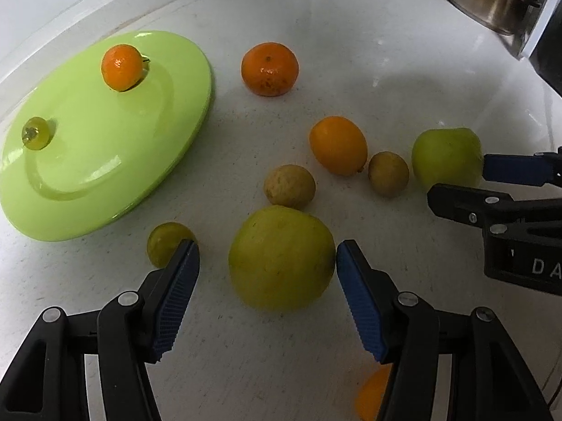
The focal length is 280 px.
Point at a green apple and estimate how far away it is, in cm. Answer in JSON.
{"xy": [447, 159], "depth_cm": 13.5}
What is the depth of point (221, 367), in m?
0.123
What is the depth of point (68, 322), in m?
0.062
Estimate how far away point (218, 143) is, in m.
0.193
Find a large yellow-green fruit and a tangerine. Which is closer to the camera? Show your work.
Large yellow-green fruit: pixel (281, 258), depth ≈ 11.0 cm
Tangerine: pixel (269, 69), depth ≈ 18.6 cm
Comparison: 11.0 < 18.6
Answer: large yellow-green fruit
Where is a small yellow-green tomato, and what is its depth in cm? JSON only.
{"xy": [35, 132], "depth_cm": 17.9}
